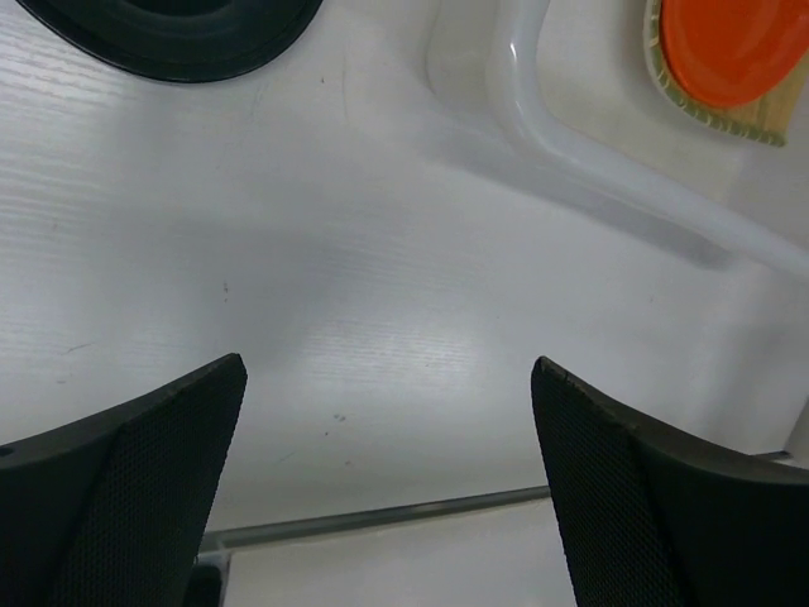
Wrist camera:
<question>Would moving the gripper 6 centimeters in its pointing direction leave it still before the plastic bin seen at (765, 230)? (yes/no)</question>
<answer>yes</answer>
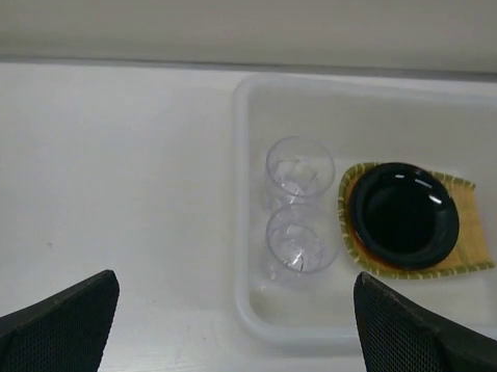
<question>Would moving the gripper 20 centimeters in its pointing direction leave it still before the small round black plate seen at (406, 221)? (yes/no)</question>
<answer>yes</answer>
